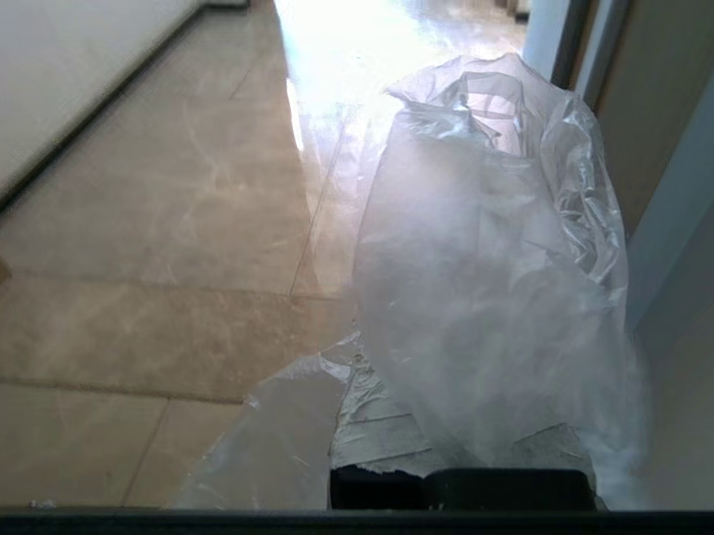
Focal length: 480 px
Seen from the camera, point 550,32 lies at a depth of 439 mm.
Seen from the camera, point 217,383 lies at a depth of 864 mm.
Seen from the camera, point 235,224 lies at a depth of 1161 mm.
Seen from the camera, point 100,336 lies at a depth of 945 mm.
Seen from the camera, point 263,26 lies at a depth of 2032 mm.
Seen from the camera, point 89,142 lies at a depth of 1430 mm.
